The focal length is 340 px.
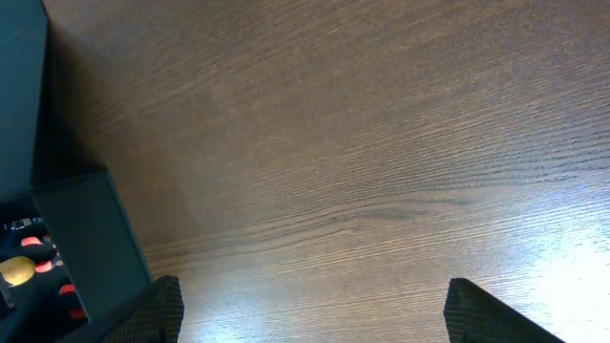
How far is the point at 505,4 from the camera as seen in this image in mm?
236

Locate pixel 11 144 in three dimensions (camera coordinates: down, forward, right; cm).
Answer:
(-2.6, 33.4, -28.5)

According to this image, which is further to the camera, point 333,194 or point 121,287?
point 121,287

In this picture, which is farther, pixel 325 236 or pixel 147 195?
pixel 147 195

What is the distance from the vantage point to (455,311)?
0.289 feet

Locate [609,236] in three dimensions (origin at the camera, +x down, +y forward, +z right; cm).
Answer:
(5.0, 25.1, 23.2)

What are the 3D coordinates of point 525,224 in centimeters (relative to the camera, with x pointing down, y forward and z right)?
(4.3, 26.7, 17.7)

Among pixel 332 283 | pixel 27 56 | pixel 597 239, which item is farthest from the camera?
pixel 27 56

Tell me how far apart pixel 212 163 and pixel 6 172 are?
0.190 meters

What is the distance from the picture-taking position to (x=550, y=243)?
0.869 ft

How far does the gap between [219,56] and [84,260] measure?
9.52 inches

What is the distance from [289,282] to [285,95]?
187 millimetres

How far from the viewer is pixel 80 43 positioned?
1.173ft

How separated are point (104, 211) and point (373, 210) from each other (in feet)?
0.946

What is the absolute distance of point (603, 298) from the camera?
0.862ft

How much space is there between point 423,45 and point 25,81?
1.278 feet

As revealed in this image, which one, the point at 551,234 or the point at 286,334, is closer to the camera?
the point at 551,234

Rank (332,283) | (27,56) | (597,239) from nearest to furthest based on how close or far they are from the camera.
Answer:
1. (597,239)
2. (332,283)
3. (27,56)

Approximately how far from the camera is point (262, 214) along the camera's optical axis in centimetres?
34.0

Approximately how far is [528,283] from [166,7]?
40.3 centimetres

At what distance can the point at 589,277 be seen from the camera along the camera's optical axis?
0.262m

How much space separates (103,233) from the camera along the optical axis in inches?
14.39

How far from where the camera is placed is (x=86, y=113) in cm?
37.8
